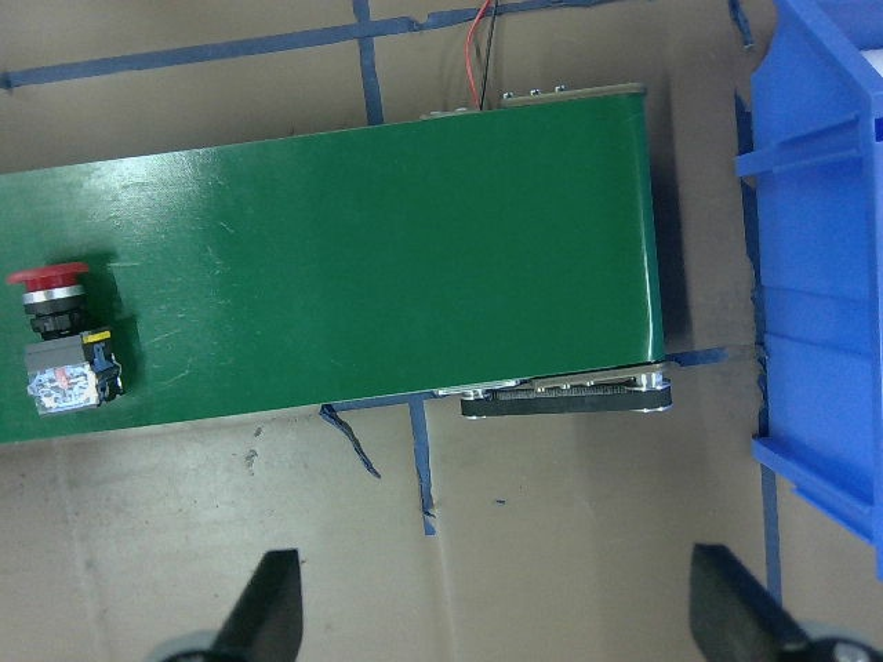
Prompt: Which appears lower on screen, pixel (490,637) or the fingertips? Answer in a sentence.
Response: Pixel (490,637) is lower in the camera image.

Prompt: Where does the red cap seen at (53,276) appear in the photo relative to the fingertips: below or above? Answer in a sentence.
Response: The red cap seen at (53,276) appears above the fingertips in the photo.

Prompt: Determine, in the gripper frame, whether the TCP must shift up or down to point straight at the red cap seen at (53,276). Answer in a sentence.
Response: In the gripper's frame, the vertical direction toward the red cap seen at (53,276) is up.

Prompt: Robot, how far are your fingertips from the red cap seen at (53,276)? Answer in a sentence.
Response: Right now, the red cap seen at (53,276) is 305 mm from the gripper tips.

